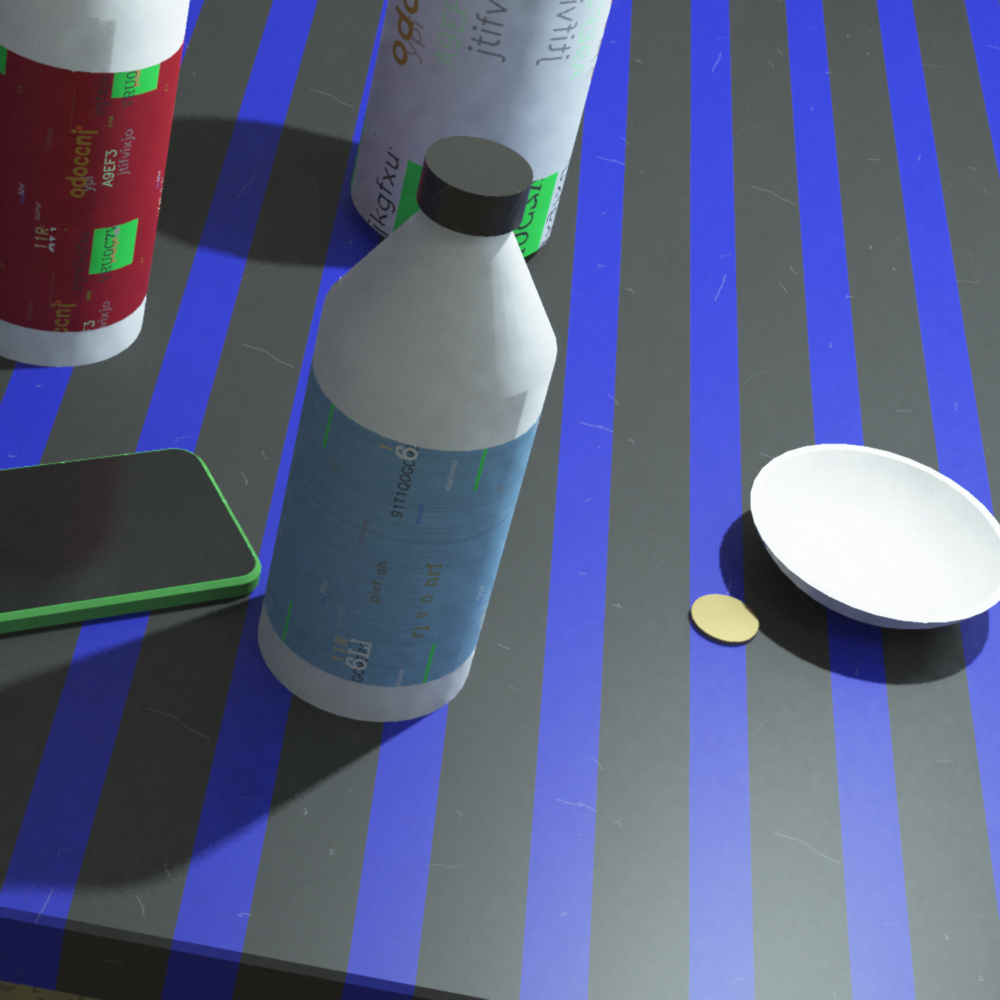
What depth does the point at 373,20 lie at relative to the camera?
1088 millimetres

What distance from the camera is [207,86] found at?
101.2 cm

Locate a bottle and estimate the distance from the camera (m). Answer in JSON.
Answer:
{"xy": [411, 449], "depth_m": 0.673}

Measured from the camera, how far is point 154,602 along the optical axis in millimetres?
752

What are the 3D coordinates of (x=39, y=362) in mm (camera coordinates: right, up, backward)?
(-160, 48, -839)

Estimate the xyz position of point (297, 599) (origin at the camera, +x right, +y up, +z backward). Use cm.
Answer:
(-6.0, -3.0, -72.2)

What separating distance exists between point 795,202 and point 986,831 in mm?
366

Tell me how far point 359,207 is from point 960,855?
0.360 meters

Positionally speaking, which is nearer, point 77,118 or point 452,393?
point 452,393

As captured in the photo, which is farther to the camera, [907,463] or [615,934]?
[907,463]

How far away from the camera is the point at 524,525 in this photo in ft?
2.718

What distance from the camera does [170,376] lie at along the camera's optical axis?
851 millimetres

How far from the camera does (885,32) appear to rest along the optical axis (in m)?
1.190

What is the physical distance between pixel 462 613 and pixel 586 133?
0.381 m

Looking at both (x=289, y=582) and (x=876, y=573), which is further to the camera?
(x=876, y=573)

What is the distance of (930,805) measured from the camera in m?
0.762

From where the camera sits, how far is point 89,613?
0.743 meters

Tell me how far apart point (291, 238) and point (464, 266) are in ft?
0.952
